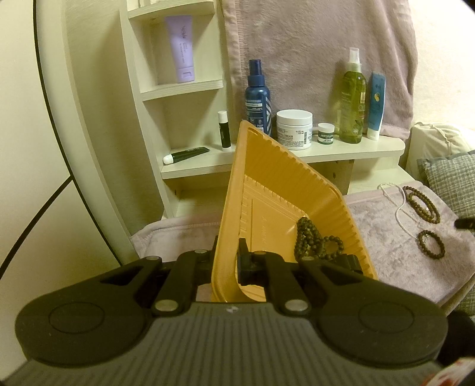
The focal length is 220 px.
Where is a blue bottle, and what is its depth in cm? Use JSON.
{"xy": [258, 98], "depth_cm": 32.3}
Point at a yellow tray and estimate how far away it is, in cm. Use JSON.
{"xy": [267, 178], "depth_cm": 32.9}
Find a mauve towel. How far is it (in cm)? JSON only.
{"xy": [385, 237], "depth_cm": 29.2}
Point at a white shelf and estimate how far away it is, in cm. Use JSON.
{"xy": [326, 151], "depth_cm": 35.3}
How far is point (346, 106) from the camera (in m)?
0.345
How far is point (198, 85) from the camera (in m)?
0.275
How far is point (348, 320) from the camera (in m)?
0.047
